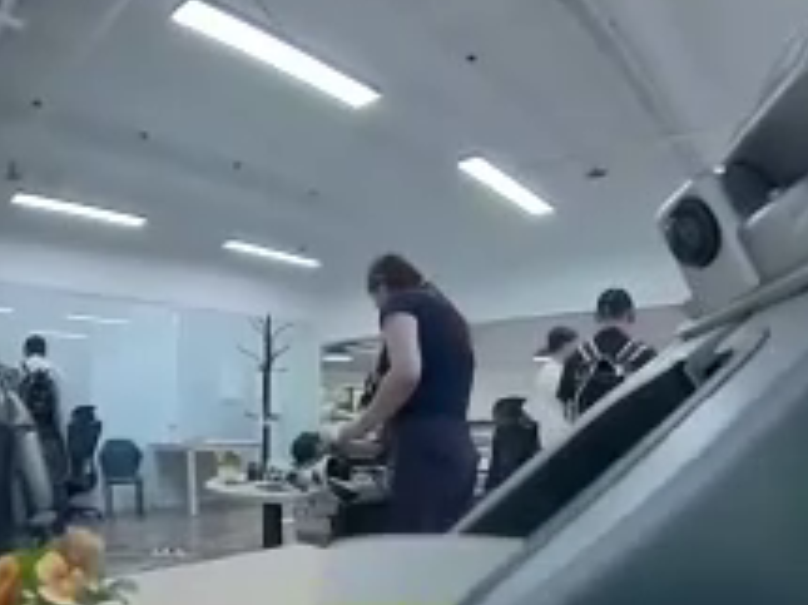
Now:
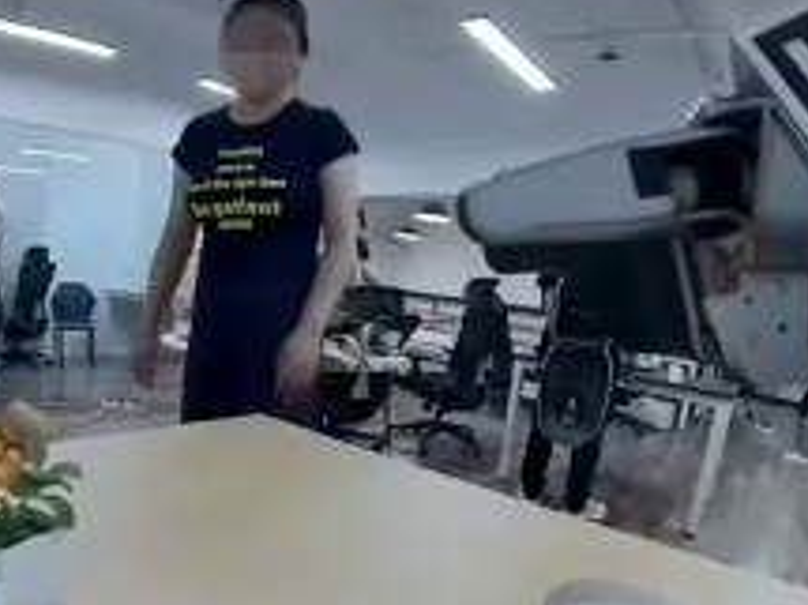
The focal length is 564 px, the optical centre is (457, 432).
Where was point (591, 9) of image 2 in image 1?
[573, 132]
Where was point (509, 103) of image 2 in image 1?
[509, 231]
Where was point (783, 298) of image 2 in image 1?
moved
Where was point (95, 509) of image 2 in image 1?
out of view
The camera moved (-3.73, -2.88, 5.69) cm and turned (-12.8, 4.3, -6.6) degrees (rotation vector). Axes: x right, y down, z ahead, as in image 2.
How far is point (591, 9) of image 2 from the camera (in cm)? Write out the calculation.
In image 1: (573, 132)
Lens distortion: too large to triangulate
Depth ≈ 400.0 cm
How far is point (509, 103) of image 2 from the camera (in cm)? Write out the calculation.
In image 1: (509, 231)
Lens distortion: too large to triangulate
Depth ≈ 504.3 cm
